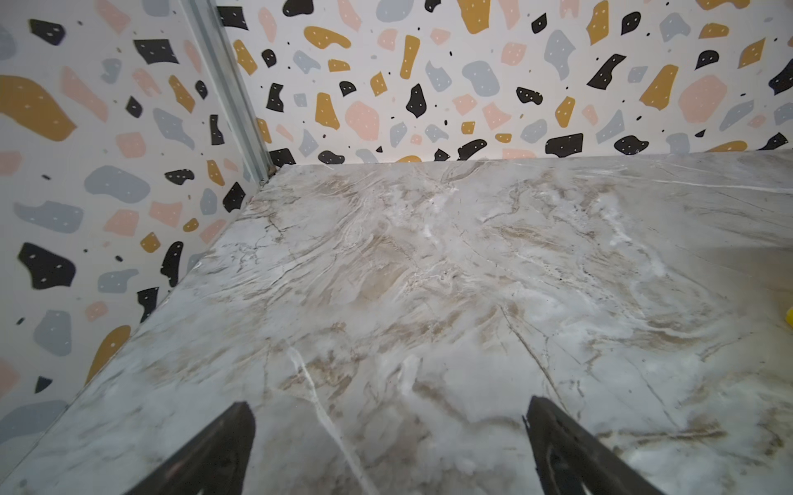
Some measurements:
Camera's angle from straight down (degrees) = 51°
